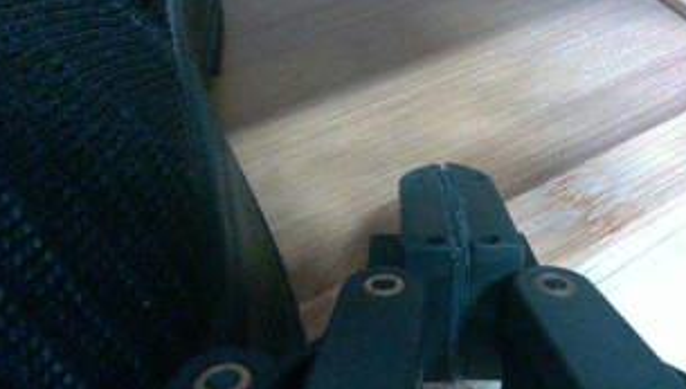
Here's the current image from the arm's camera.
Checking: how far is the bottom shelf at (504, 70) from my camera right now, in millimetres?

148 millimetres

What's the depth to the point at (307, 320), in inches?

3.7 inches

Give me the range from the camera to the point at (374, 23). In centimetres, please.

16.5 centimetres

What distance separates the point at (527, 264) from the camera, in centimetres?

8.0 centimetres

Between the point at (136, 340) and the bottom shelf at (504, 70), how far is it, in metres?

0.125 metres

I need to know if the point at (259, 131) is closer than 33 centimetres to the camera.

yes

